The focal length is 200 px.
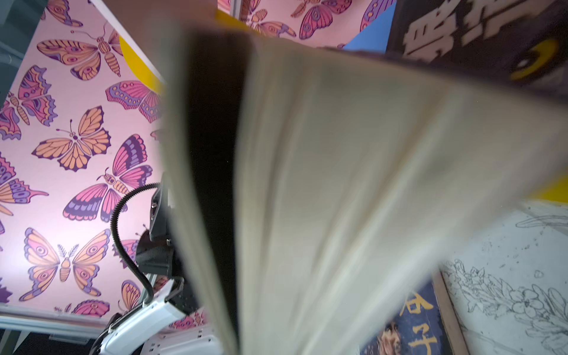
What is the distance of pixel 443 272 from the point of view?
251mm

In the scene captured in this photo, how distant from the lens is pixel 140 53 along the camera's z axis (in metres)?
0.205

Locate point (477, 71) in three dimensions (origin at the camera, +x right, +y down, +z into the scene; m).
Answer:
(0.132, -0.063, 0.132)

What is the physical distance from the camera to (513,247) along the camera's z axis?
0.662ft

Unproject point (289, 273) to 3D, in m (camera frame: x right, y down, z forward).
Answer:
(0.004, 0.035, 0.075)

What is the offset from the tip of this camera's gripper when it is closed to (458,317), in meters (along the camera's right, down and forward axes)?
(0.203, 0.103, 0.130)

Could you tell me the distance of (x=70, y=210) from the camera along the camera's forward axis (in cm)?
63.8

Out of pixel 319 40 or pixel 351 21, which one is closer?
pixel 351 21

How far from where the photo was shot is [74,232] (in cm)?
64.1

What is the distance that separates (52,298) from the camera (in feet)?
2.051

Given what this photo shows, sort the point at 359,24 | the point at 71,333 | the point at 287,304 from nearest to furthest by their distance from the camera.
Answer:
1. the point at 287,304
2. the point at 359,24
3. the point at 71,333

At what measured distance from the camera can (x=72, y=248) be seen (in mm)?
639

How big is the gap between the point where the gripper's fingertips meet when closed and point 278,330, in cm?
2.5

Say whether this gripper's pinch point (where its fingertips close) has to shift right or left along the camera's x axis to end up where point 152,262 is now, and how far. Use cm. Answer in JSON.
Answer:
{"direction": "left", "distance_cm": 21.4}

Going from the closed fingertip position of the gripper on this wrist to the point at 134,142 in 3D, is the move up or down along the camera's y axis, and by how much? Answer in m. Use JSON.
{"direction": "up", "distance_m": 0.148}

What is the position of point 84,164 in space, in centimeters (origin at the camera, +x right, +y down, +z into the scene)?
(-62.9, -2.4, 64.8)

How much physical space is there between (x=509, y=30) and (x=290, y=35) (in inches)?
25.38

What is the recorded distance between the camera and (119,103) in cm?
67.4

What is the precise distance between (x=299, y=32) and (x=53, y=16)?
774 mm

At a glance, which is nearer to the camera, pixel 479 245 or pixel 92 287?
pixel 479 245

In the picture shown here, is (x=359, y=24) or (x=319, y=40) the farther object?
(x=319, y=40)

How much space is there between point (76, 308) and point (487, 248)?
103.2cm

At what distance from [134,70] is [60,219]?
581 mm

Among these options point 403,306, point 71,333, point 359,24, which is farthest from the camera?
point 71,333

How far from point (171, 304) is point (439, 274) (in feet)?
1.390

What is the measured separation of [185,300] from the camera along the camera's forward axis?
0.359 m

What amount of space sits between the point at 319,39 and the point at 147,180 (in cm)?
72.3
